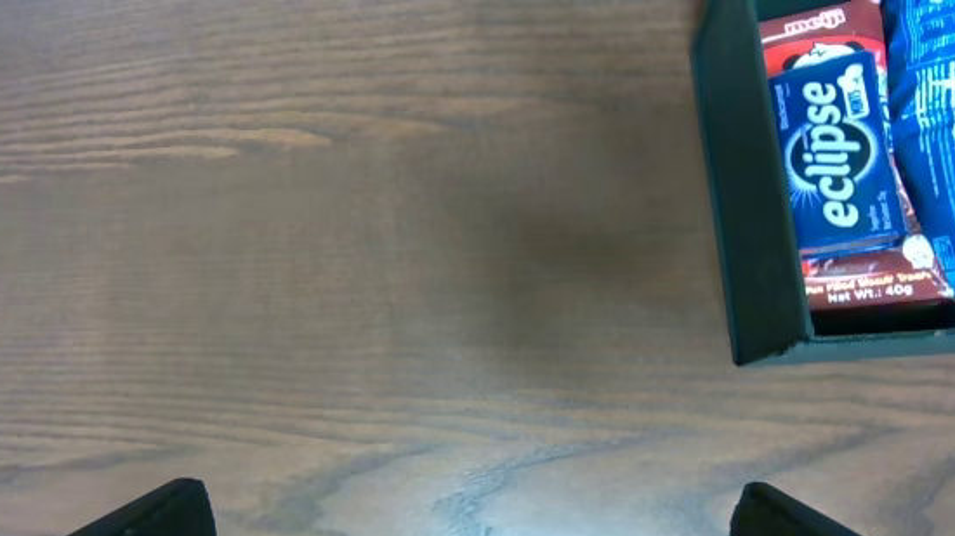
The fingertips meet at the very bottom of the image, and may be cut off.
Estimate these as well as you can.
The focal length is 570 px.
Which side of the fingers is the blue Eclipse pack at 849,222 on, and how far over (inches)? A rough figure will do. 6 right
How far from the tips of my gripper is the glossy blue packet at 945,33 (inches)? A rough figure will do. 11
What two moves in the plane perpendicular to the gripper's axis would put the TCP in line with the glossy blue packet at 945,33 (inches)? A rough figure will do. 8 right, then 3 up
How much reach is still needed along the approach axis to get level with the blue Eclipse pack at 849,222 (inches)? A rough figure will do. 5
